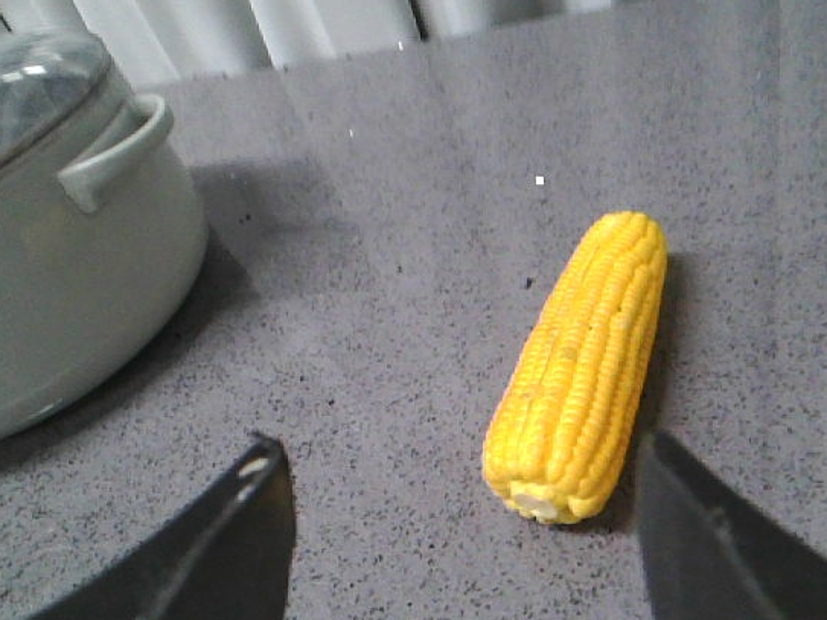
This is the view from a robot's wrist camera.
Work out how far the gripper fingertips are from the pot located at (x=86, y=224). 12.4 in
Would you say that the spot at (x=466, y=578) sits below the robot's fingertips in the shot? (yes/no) yes
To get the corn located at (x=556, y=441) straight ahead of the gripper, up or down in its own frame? down
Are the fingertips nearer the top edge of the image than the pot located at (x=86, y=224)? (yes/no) no
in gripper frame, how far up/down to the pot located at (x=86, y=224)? down 1.2 in
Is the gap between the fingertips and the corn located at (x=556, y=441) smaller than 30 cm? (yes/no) yes
